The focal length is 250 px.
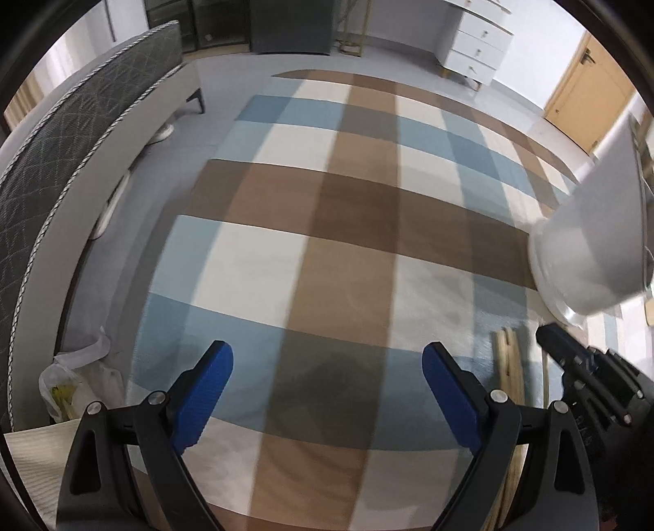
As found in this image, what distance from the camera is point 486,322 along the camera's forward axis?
15.4 centimetres

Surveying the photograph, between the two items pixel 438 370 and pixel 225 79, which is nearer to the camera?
pixel 438 370

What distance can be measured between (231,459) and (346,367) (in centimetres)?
8.9

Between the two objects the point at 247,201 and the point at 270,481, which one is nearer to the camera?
the point at 270,481

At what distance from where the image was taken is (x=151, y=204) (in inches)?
22.40

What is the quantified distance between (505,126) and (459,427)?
17.48 inches

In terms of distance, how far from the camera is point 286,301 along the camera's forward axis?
150mm

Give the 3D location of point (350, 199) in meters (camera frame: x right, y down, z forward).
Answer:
(0.019, -0.059, 0.182)

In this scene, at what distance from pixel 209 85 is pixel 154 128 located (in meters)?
0.606

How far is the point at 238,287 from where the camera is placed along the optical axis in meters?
0.151

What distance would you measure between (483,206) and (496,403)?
7.64 inches

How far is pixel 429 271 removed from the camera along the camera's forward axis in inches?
6.48

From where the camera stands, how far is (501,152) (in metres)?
0.241

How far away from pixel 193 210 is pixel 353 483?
216 mm

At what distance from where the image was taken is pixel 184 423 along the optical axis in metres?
0.063

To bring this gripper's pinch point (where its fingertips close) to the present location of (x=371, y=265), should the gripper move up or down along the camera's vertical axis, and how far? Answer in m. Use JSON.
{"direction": "up", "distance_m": 0.043}

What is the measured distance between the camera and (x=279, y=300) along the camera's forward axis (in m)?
0.150

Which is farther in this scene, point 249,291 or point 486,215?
point 486,215

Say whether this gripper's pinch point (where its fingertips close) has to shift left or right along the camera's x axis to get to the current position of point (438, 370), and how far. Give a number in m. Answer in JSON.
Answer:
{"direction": "right", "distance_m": 0.047}

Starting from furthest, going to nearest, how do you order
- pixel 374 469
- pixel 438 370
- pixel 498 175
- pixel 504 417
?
1. pixel 498 175
2. pixel 374 469
3. pixel 438 370
4. pixel 504 417

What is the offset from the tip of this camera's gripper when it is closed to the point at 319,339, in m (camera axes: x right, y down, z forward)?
(-0.004, 0.000, 0.012)

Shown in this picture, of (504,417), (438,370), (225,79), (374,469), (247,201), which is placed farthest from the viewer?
(225,79)

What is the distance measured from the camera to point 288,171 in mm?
189

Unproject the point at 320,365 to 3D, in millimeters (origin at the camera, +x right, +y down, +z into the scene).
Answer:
(-3, 49, 137)

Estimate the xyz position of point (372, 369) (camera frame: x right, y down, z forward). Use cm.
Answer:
(2.7, 5.2, 13.8)

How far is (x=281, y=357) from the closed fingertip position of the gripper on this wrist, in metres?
0.028

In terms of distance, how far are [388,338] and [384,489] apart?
3.88 inches
